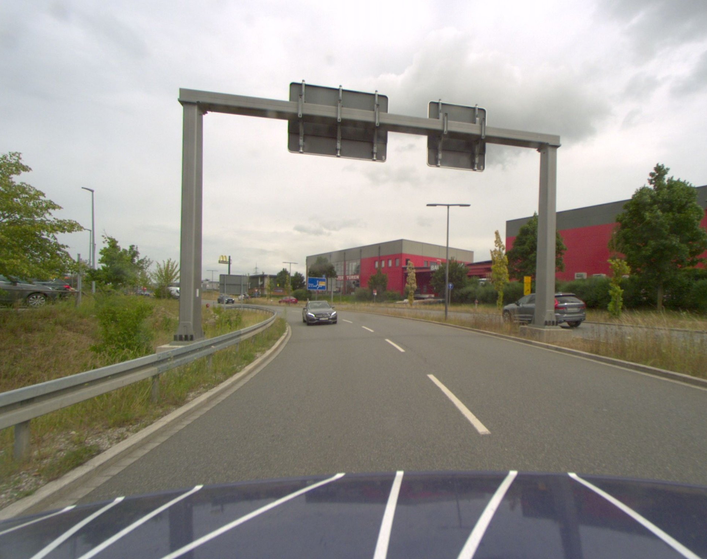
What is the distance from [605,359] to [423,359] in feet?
14.0

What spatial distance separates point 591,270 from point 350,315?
28.4 m

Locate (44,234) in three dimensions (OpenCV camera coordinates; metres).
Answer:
(-8.45, -1.18, 10.88)

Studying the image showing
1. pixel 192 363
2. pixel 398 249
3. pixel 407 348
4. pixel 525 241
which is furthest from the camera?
pixel 398 249

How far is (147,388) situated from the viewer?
207 inches

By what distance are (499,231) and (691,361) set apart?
73.8 ft

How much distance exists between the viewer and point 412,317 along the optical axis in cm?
2267

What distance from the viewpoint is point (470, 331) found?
1347 centimetres

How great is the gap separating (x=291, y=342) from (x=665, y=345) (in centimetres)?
1210

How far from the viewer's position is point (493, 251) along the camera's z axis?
26.4 meters

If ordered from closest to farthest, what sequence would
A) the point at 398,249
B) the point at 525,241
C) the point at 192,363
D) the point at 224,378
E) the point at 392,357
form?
the point at 192,363 → the point at 224,378 → the point at 392,357 → the point at 525,241 → the point at 398,249

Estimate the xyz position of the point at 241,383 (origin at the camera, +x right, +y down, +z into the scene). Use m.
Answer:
(-2.22, 2.16, 7.19)

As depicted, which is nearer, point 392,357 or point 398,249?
point 392,357

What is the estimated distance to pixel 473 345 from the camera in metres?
10.3

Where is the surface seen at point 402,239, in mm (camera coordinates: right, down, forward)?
(9874, -7383, 63331)

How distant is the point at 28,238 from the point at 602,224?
44.2 meters

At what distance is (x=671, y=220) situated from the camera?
18530 millimetres

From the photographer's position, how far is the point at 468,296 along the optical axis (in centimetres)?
4064

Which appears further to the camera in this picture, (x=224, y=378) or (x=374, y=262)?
(x=374, y=262)

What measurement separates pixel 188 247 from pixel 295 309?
33.1 metres

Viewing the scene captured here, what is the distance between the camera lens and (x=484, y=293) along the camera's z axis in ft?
125

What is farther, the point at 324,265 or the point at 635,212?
the point at 324,265

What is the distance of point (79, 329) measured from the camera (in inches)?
515
